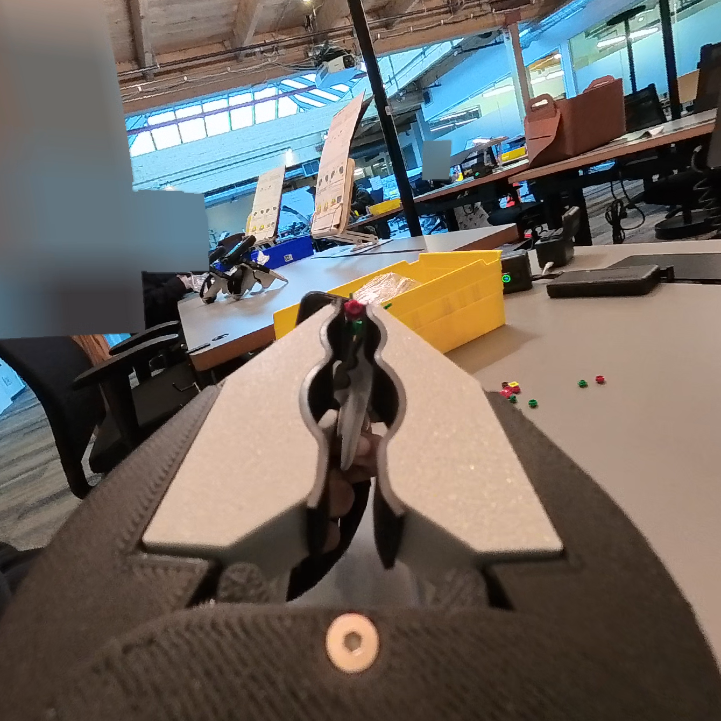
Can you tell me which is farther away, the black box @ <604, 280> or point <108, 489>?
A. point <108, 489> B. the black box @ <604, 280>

B

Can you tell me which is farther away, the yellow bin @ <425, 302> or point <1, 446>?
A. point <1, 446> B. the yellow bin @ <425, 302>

A

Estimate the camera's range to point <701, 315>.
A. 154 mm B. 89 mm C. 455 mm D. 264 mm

C

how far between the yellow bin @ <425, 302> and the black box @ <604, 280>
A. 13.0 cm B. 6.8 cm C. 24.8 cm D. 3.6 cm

C

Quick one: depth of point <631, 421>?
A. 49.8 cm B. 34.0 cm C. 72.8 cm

B

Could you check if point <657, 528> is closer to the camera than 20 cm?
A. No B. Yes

A

